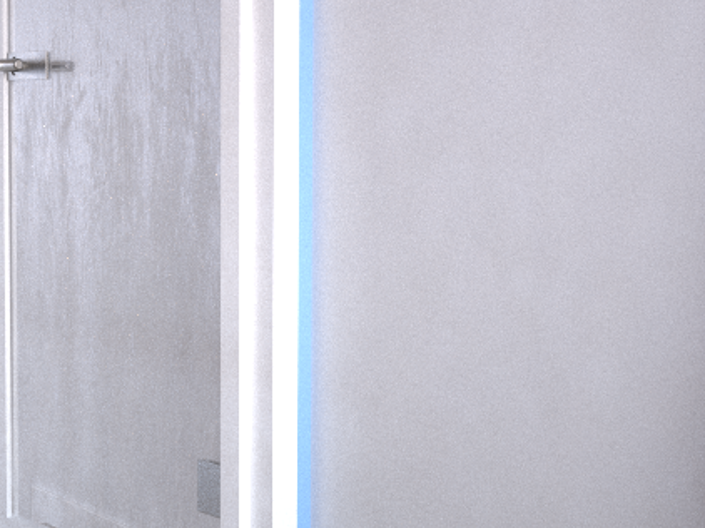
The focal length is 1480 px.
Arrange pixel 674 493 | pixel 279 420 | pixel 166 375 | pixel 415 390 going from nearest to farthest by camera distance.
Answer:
pixel 674 493 < pixel 415 390 < pixel 279 420 < pixel 166 375

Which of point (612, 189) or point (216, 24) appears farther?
point (216, 24)

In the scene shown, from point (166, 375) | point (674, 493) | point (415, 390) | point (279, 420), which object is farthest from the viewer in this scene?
point (166, 375)

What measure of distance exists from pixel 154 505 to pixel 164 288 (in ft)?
1.45

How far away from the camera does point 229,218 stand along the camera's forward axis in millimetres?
2741

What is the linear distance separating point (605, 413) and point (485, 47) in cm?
61

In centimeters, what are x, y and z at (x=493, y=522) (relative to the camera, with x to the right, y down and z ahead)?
(23, 42, 239)

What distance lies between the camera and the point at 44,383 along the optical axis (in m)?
3.30

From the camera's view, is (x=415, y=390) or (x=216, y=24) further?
(x=216, y=24)

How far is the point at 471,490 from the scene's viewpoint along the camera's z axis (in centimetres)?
243

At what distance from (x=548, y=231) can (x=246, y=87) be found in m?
0.72

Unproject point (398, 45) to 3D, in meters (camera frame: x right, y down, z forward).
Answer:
(0.08, -0.37, 2.52)

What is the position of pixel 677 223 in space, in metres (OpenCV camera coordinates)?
(0.46, -0.06, 2.05)

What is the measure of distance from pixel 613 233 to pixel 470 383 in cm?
41

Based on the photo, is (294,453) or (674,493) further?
(294,453)

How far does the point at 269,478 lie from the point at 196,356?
11.5 inches

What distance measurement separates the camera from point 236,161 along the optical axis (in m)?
2.72

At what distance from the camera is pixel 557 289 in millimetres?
2249

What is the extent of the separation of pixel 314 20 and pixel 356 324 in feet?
1.84

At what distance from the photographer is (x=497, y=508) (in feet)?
7.83

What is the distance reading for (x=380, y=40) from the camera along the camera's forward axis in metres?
2.56

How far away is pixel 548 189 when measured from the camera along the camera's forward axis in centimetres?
225

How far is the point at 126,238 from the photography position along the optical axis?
3024 millimetres
